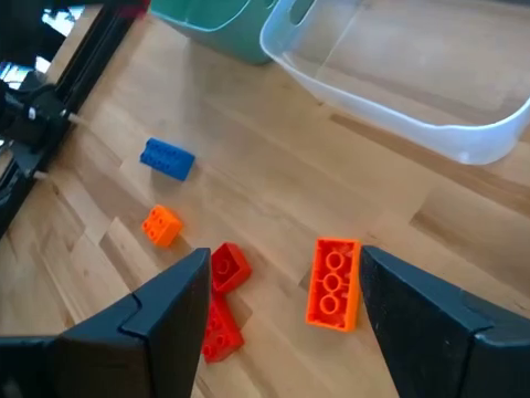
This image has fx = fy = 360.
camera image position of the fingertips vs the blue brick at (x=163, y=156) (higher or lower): lower
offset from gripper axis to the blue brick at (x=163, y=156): 11 cm to the left, 4 cm down
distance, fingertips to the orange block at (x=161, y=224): 29 cm
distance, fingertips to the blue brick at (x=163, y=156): 32 cm
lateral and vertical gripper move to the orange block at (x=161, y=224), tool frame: 11 cm to the left, 10 cm down
